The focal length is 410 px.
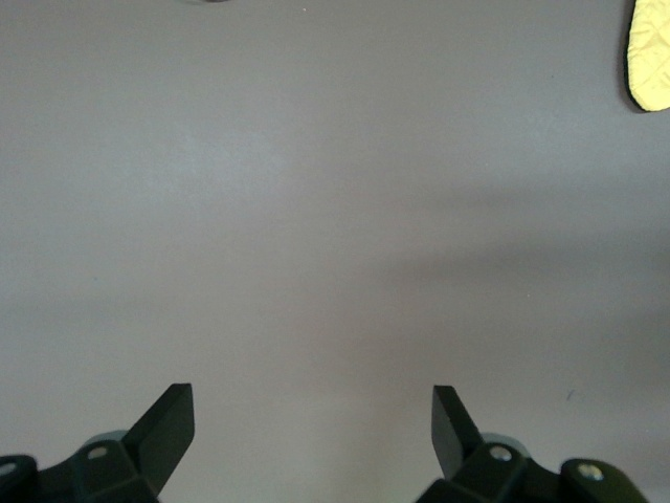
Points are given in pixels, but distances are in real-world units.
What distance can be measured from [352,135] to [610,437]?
0.62m

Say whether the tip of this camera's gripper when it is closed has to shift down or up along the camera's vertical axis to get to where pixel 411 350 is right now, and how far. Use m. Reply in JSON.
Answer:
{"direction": "down", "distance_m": 0.083}

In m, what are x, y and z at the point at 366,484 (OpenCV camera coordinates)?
(0.047, 0.380, 0.670)

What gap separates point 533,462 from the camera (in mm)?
109

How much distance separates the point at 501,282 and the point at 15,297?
2.440ft

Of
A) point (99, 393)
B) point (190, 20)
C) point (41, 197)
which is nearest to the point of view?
point (190, 20)

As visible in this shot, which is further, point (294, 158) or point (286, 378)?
point (286, 378)

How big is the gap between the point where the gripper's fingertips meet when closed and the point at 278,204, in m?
0.45

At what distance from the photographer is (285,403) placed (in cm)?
64.5

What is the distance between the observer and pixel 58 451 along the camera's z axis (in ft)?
2.21

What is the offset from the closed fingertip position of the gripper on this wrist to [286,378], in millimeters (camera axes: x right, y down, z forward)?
(-71, 131, 472)

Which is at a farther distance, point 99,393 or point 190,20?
point 99,393

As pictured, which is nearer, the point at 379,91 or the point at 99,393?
the point at 379,91

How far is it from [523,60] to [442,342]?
412mm

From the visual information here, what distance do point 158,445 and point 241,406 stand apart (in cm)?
56.5

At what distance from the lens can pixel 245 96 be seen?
22.00 inches

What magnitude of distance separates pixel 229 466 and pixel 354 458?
0.21m

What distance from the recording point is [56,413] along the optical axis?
66.0cm

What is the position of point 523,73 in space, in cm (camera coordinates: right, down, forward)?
(25.1, -24.6, 54.4)

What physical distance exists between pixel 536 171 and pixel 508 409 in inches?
14.49

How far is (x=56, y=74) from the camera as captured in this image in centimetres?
56.0

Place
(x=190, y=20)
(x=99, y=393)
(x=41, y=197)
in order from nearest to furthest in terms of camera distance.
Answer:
(x=190, y=20) → (x=41, y=197) → (x=99, y=393)

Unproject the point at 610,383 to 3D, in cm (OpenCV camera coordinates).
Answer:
(42.4, 19.8, 62.6)

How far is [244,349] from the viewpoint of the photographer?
629 mm

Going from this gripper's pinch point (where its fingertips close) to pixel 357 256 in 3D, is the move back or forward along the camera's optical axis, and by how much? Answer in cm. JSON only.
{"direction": "forward", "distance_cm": 43.1}

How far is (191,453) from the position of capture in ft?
2.19

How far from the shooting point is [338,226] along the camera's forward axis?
58.8 cm
